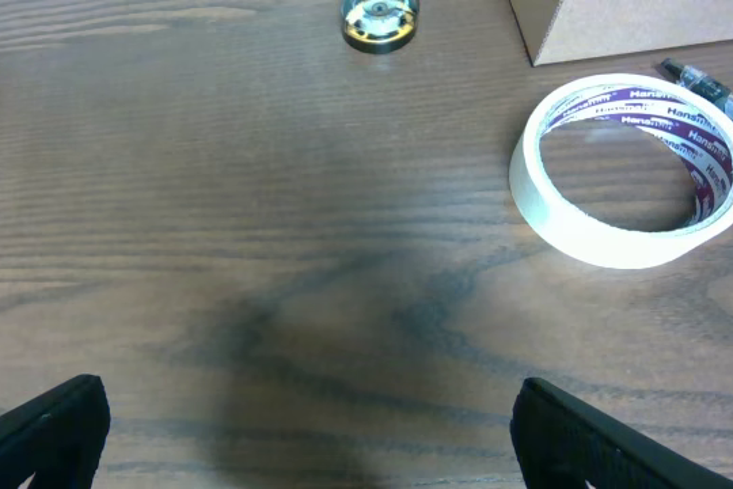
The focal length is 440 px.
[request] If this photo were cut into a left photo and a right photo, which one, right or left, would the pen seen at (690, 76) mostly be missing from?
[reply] left
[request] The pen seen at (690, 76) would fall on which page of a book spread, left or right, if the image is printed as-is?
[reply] right
